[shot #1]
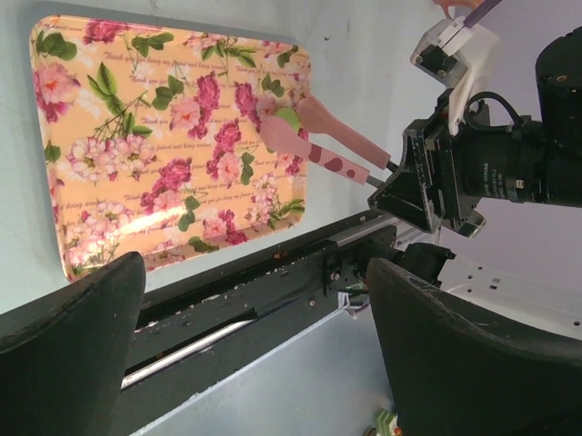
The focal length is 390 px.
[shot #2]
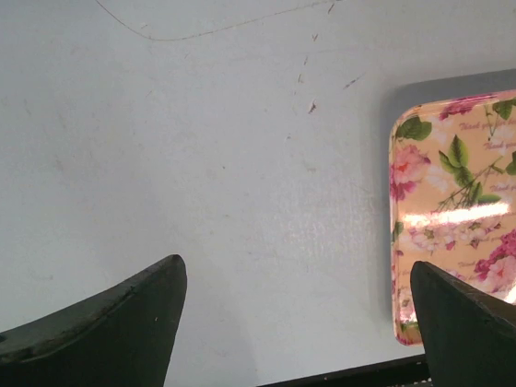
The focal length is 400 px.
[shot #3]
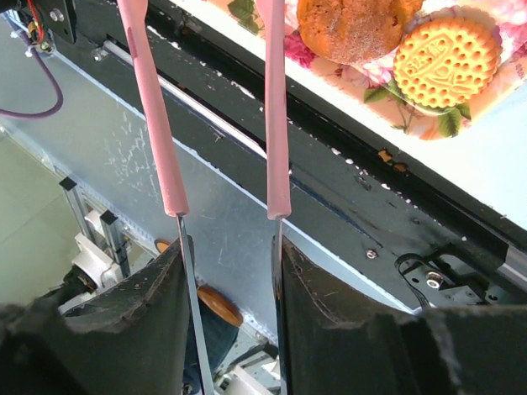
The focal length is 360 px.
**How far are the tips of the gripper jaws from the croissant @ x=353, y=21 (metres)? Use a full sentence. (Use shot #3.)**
The separation between the fingertips and the croissant @ x=353, y=21 measures 0.129 m.

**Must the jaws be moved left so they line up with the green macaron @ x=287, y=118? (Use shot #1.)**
No.

